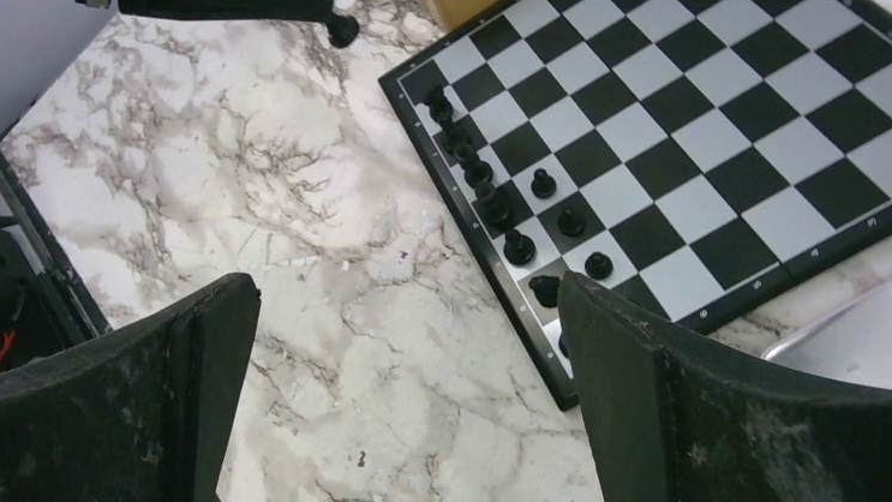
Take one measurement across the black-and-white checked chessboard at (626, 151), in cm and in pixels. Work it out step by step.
Actual size ≈ 28.1 cm
Edges: (467, 239), (883, 11)
Size in pixels = sqrt((883 - 467)^2 + (239 - 11)^2) = 474 px
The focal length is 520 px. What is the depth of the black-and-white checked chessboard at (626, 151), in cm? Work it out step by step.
Depth = focal length * actual size / size in pixels = 520 * 28.1 / 474 = 30.8 cm
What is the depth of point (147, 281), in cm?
44.9
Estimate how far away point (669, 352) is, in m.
0.085
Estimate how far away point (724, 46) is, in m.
0.329
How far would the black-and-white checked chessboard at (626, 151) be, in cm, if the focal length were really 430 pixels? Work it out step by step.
Depth = focal length * actual size / size in pixels = 430 * 28.1 / 474 = 25.5 cm
